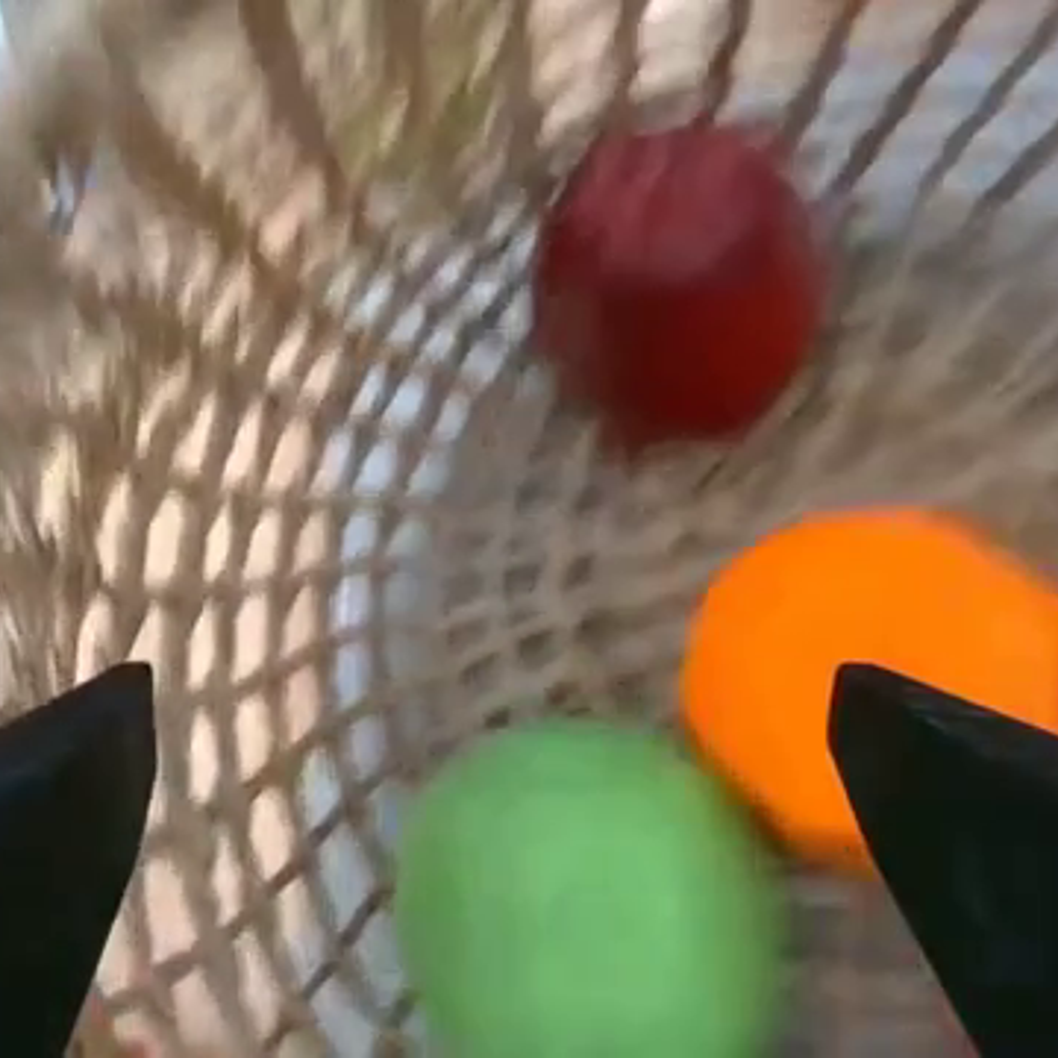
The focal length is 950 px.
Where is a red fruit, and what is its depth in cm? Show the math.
Position in the image: (677, 280)
Edges: (657, 133), (691, 437)
Size in pixels = sqrt((691 - 657)^2 + (437 - 133)^2) = 306 px
True size: about 7.4 cm
Depth = focal length * true size / size in pixels = 950 * 7.4 / 306 = 23.0 cm
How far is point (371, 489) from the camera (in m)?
0.290
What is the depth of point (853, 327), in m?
0.273
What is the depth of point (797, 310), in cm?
23.1
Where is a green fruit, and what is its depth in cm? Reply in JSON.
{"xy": [586, 900], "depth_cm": 17.2}
